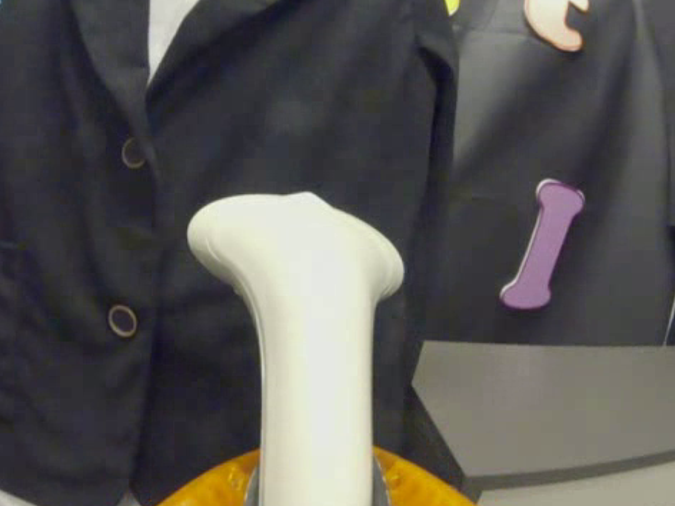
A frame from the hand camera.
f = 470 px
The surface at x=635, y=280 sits 35.3 inches from the camera.
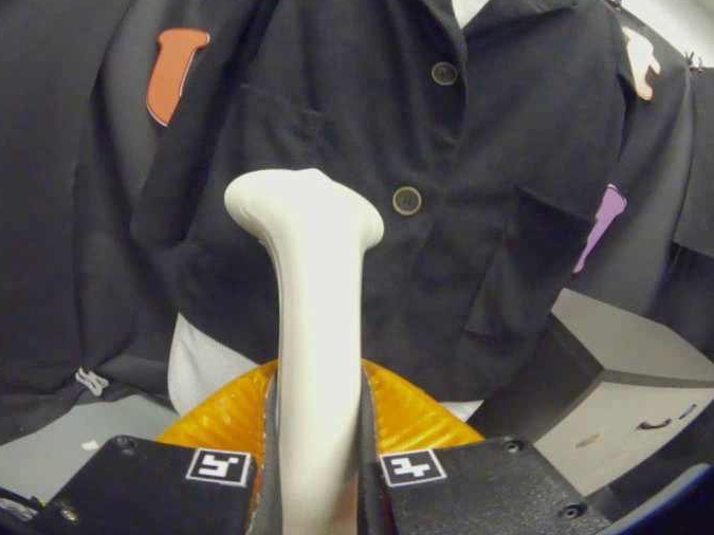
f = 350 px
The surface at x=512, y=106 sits 9.8 inches from the camera.
